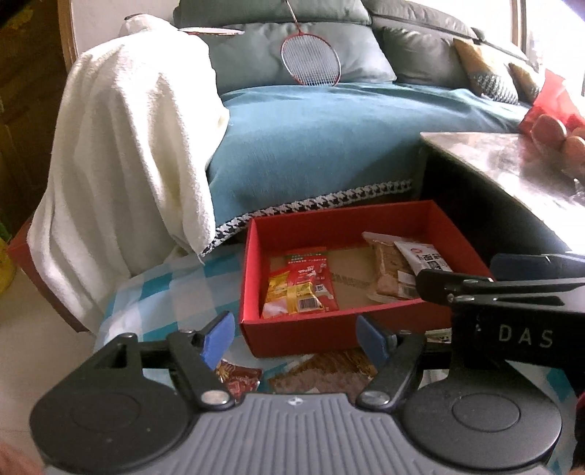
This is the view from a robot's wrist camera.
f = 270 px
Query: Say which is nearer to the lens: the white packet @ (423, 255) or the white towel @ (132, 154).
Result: Between the white packet @ (423, 255) and the white towel @ (132, 154), the one that comes first in depth is the white towel.
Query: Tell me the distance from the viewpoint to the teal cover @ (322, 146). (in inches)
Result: Seen from the camera, the teal cover @ (322, 146) lies at a depth of 14.7 inches.
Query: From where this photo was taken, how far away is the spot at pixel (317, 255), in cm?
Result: The z-distance from the camera to the spot at pixel (317, 255) is 39.7 centimetres.
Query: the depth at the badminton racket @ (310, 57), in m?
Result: The range from the camera to the badminton racket @ (310, 57) is 0.726 metres.
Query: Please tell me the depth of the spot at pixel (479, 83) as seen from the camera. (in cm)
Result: Measured from the camera, the spot at pixel (479, 83) is 84.7 centimetres away.
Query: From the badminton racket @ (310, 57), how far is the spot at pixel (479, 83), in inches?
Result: The segment joining the badminton racket @ (310, 57) and the spot at pixel (479, 83) has a length of 32.7 inches.
